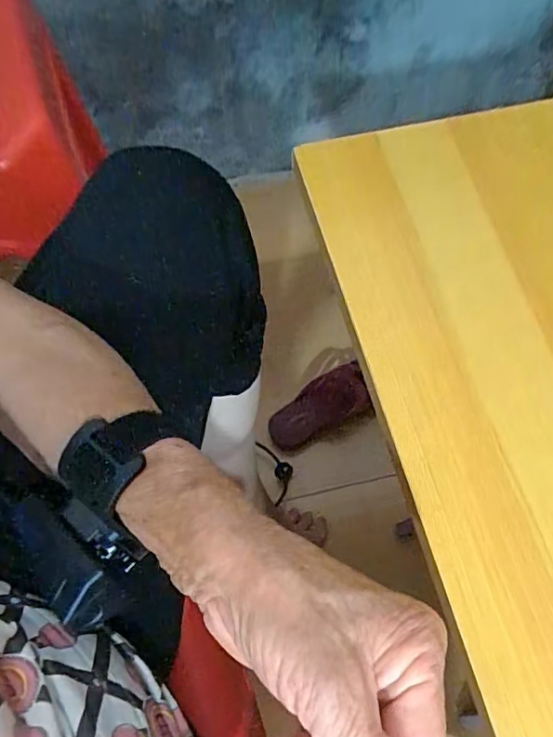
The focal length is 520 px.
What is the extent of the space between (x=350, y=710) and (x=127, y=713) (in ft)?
0.452

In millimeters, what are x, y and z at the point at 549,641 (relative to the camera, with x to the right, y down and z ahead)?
(125, 126, 209)

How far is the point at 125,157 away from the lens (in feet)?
1.257

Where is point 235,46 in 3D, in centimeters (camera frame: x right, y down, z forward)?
(-5.4, -44.2, 89.5)

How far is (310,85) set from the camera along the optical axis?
98.4 cm

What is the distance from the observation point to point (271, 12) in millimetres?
846

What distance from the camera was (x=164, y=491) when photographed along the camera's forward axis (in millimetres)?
207

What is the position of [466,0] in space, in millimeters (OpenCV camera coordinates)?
(278, -503, 880)

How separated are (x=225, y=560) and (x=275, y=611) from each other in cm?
2.8

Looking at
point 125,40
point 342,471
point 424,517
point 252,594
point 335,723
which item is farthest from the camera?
point 125,40

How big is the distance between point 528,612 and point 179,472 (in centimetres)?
17.1

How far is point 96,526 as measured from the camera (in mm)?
233

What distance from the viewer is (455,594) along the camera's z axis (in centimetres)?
22.6

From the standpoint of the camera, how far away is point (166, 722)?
0.795 feet

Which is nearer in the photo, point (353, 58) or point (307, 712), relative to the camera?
point (307, 712)

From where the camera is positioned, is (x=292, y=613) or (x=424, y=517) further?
(x=424, y=517)

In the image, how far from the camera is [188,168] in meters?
0.393

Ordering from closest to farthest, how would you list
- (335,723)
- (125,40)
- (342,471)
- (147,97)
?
(335,723)
(342,471)
(125,40)
(147,97)

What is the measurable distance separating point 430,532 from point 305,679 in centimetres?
11.6

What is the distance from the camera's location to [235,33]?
87.1cm

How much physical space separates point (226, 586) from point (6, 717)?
10.3 centimetres

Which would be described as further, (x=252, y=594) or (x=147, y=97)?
(x=147, y=97)

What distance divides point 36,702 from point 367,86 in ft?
3.329
